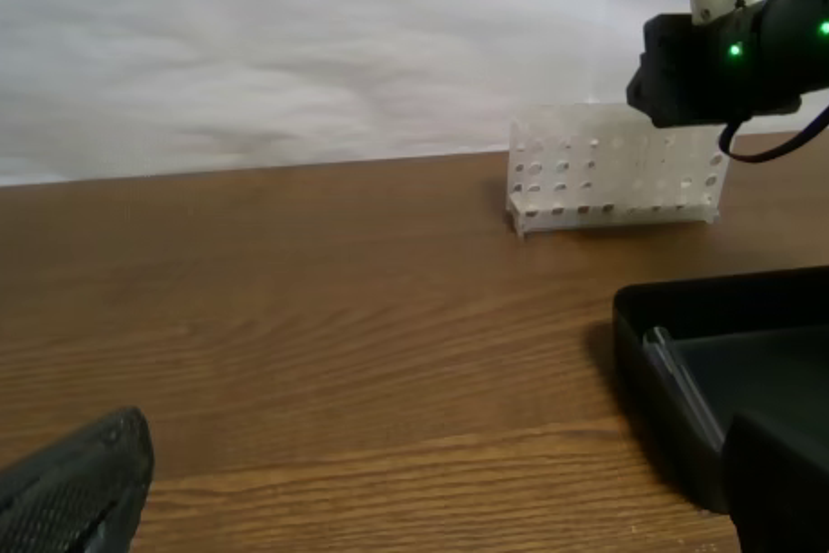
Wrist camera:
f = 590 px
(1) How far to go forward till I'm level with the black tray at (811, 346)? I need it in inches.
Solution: 9.3 in
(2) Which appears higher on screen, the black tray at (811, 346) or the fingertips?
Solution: the black tray at (811, 346)
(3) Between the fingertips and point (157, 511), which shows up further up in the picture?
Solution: the fingertips
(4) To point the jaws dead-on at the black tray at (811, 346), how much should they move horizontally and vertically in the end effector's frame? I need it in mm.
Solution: right 235 mm / down 156 mm
